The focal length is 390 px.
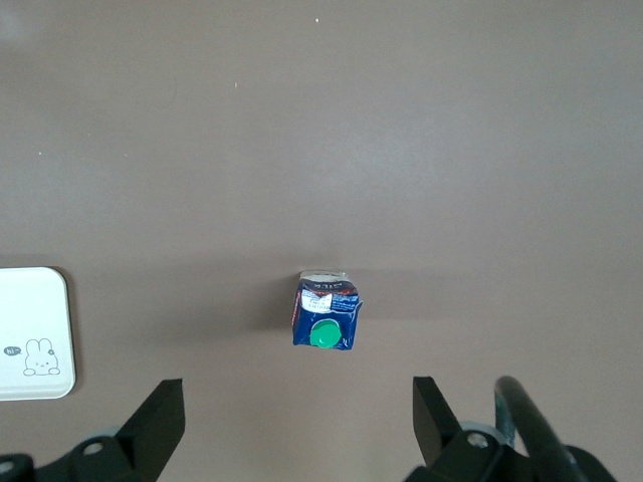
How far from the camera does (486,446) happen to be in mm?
100

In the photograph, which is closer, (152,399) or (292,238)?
(152,399)

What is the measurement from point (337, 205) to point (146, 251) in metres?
0.316

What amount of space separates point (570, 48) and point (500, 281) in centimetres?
37.3

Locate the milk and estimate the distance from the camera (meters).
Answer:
[326,320], 0.426 meters

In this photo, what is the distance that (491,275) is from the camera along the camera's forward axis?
2.064ft

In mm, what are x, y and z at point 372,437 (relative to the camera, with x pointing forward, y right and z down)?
(662, 83, 333)

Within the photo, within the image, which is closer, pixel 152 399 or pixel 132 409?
pixel 152 399

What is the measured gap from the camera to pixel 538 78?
23.35 inches

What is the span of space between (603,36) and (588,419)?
621 mm

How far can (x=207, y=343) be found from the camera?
0.642 metres

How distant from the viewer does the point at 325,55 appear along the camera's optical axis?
0.589 m

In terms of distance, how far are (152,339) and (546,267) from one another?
657mm

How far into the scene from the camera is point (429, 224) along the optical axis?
619 millimetres

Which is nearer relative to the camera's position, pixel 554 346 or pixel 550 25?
pixel 550 25

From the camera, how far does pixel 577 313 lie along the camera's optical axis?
63.7 centimetres

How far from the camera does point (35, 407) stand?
2.145 ft

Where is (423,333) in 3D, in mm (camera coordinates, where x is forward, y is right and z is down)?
(641, 164, 151)
